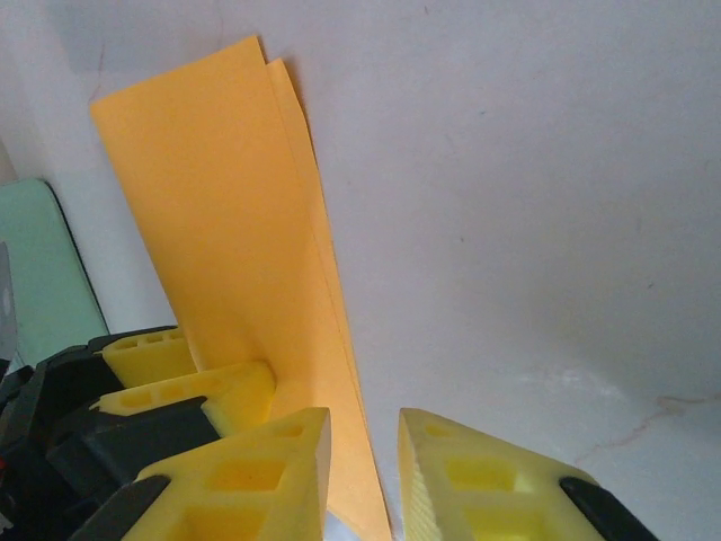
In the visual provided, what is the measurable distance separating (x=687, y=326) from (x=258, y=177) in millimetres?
127

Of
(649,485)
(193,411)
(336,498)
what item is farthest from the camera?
(336,498)

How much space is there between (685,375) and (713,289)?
0.017 m

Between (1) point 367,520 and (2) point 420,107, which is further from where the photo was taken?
(1) point 367,520

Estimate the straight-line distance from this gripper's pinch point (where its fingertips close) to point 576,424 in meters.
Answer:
0.047

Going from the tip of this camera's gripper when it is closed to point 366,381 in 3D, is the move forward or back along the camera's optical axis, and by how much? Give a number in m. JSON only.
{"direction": "forward", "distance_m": 0.057}

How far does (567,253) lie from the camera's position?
0.086 metres

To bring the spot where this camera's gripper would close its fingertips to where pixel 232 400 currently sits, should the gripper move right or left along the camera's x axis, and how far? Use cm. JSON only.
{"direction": "left", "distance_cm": 4.7}

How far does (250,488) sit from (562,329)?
0.068 metres

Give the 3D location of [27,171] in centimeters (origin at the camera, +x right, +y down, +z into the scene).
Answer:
(-38.5, -11.5, 51.0)

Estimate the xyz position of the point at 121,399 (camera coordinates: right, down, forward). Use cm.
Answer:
(-8.3, 4.5, 15.4)

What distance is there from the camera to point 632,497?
0.094m

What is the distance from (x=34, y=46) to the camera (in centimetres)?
31.5

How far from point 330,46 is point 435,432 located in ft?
0.311

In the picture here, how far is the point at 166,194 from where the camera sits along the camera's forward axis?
186 millimetres

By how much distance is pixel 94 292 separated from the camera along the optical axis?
458 millimetres

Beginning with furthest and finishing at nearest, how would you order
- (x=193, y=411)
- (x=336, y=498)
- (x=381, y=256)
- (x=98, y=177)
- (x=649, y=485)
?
(x=98, y=177), (x=336, y=498), (x=193, y=411), (x=381, y=256), (x=649, y=485)

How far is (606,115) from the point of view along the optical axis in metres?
0.074

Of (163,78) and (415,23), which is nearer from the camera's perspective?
(415,23)

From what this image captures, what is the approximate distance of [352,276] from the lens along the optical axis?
138 millimetres

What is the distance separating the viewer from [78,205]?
381 millimetres

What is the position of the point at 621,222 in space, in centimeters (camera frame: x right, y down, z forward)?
(4.6, -0.8, 7.8)

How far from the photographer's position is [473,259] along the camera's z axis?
0.103 m

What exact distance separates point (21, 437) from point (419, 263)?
0.448 feet

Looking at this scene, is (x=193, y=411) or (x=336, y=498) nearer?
(x=193, y=411)

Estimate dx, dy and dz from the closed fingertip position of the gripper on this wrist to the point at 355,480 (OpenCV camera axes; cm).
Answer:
(-0.3, 5.2, 8.7)

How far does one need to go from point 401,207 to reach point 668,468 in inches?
3.11
